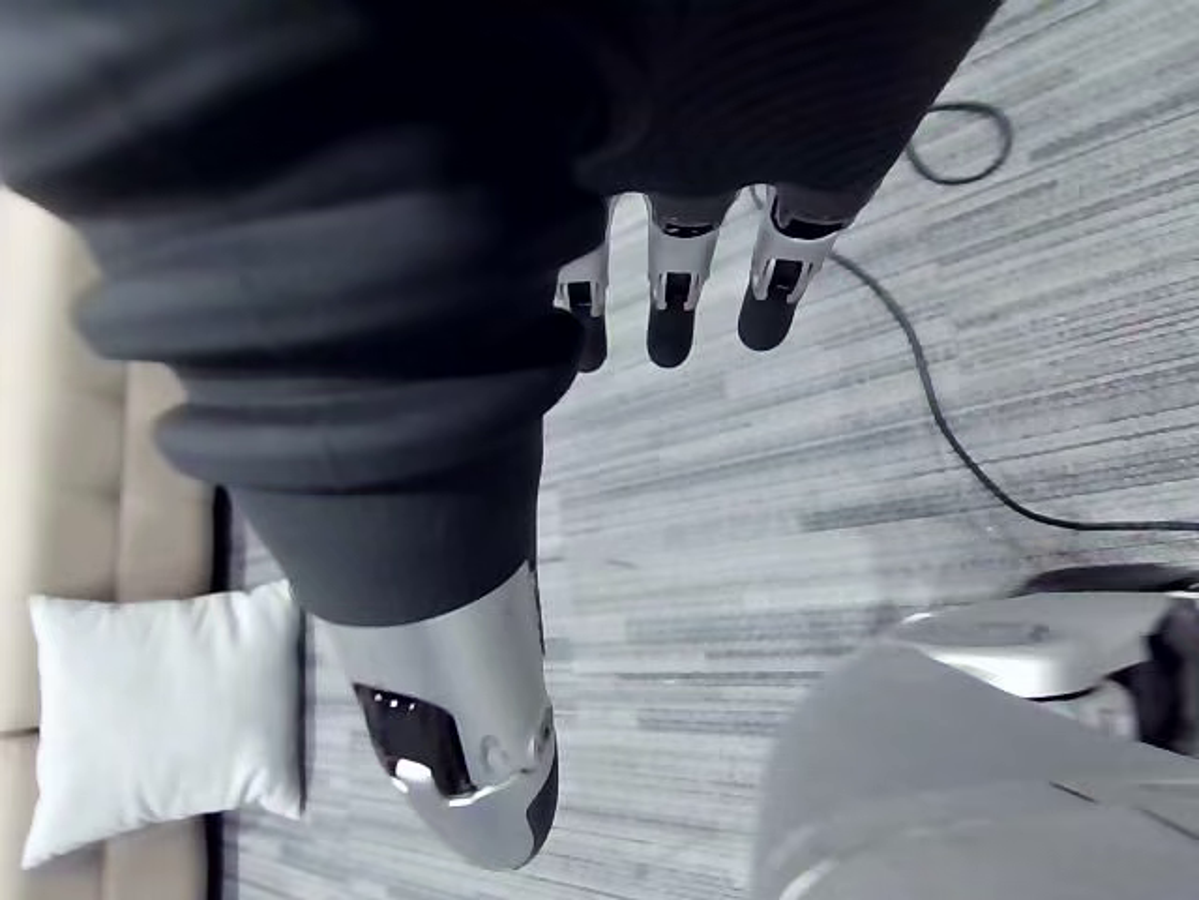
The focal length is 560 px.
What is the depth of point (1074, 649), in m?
0.286
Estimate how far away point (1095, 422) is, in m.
0.514
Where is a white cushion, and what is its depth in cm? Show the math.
Pixel: (173, 717)
Endpoints: (154, 602), (166, 821)
Apparent size = √((166 − 154)² + (821 − 602)²) = 219 px
Actual size ≈ 35.1 cm
Distance = focal length × actual size ÷ apparent size = 560 × 35.1 ÷ 219 = 89.8 cm
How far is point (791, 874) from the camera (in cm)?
14.2
